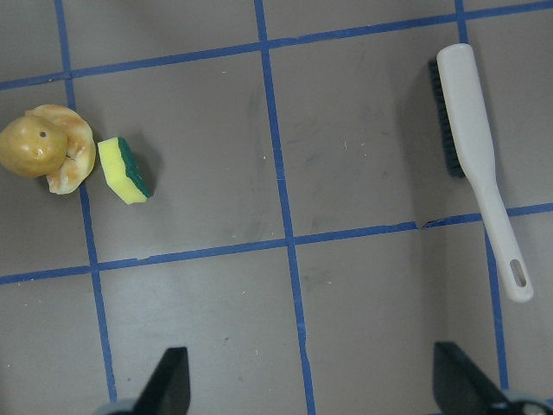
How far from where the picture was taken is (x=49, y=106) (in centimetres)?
47.2

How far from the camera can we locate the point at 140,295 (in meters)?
0.497

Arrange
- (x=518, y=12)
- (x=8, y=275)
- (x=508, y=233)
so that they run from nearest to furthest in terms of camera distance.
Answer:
1. (x=508, y=233)
2. (x=518, y=12)
3. (x=8, y=275)

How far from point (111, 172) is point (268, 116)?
0.191 m

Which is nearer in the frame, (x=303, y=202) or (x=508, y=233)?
(x=508, y=233)

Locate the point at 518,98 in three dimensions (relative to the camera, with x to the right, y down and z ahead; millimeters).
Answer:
(286, -132, 474)

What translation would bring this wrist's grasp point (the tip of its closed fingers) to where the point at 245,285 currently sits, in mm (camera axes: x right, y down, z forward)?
(-51, 36, 332)

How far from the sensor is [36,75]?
1.616ft

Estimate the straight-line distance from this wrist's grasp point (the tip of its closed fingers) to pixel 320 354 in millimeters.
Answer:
356

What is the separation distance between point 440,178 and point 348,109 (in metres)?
0.137

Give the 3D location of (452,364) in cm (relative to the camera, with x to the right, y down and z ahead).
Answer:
(5.6, 5.0, 12.9)

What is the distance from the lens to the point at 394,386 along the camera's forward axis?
1.614 feet

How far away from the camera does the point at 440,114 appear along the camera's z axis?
0.477m

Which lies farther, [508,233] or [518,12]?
[518,12]

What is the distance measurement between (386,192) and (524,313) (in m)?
0.222

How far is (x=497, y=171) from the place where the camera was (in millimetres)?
478

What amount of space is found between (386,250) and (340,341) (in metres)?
0.125

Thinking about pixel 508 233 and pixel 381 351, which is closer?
pixel 508 233

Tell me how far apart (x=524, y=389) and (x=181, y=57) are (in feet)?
1.905

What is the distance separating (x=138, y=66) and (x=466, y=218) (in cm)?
43.6

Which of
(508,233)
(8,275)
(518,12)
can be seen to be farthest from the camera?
(8,275)

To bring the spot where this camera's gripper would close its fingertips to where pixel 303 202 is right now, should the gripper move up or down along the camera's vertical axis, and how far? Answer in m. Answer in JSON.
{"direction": "up", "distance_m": 0.065}

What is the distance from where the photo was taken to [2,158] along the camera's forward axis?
44.2 centimetres

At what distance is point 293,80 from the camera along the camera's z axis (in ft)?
1.578

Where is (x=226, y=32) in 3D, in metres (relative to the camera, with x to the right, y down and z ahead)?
(-0.061, -0.212, 0.481)

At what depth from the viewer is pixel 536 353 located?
0.485 m

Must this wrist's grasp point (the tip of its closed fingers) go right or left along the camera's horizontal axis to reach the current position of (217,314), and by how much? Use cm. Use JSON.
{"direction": "left", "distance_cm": 8.7}
